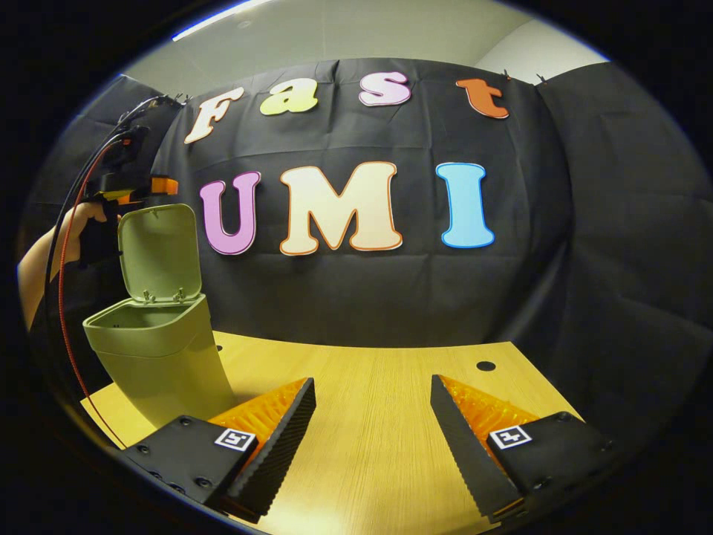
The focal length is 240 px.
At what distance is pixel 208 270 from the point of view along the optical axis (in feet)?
2.419

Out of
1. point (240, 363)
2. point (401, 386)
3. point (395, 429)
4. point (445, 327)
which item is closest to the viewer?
point (395, 429)

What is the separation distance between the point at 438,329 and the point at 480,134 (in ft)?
2.412

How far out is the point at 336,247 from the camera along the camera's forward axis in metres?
0.675

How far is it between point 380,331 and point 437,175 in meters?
0.554

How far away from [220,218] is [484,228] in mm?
847

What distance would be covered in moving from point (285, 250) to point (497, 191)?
67.5cm

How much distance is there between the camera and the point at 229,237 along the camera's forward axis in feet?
2.319

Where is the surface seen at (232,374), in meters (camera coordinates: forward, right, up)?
(0.506, -0.336, -0.316)

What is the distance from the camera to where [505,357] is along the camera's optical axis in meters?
0.555

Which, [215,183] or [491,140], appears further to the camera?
[215,183]

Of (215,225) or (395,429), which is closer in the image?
(395,429)

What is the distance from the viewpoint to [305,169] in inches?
25.80

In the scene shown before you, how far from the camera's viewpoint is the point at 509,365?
0.508 metres

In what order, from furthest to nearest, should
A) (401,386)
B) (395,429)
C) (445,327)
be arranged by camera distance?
(445,327), (401,386), (395,429)

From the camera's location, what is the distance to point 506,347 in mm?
609

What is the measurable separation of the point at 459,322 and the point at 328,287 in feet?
1.351

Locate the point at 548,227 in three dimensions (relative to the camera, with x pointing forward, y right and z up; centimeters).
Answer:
(58.4, 62.6, 15.9)

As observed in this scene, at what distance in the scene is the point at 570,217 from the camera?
1.863 ft

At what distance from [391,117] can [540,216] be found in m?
0.606

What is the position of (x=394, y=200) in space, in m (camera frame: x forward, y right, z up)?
(0.642, 0.106, 0.214)

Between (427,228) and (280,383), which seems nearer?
(280,383)

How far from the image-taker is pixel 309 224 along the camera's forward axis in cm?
67.5
